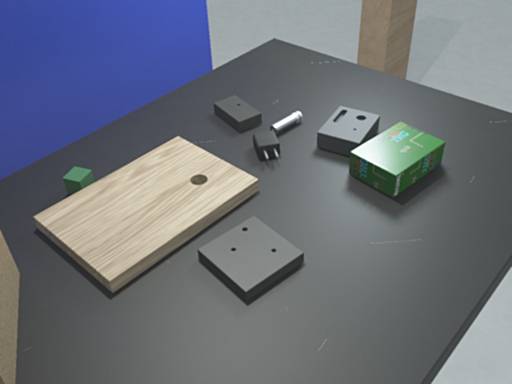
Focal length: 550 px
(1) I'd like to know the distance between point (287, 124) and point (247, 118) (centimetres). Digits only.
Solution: 5.4
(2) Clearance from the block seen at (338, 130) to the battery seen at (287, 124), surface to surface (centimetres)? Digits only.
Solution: 4.2
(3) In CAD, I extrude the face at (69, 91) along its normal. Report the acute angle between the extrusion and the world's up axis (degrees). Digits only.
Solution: 90
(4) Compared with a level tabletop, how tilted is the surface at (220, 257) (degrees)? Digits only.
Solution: 0
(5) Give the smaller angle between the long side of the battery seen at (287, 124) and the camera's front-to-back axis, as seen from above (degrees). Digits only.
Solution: 48
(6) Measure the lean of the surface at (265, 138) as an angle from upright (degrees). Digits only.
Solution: 90
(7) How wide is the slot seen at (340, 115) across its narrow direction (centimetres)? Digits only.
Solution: 0.9
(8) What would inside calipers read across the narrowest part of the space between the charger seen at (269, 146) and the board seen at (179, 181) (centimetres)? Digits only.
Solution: 4.1
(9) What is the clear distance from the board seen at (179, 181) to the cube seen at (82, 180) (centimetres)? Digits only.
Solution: 0.5
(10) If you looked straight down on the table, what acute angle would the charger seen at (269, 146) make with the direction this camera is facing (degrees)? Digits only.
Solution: 11
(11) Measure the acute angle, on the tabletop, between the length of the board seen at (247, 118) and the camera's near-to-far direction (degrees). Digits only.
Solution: 33
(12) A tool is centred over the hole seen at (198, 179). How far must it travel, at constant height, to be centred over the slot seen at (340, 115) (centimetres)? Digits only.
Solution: 21.5
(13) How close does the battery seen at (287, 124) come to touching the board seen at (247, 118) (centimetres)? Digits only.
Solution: 2.6
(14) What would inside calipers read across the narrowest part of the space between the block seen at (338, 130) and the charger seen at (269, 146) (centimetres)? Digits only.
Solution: 5.0
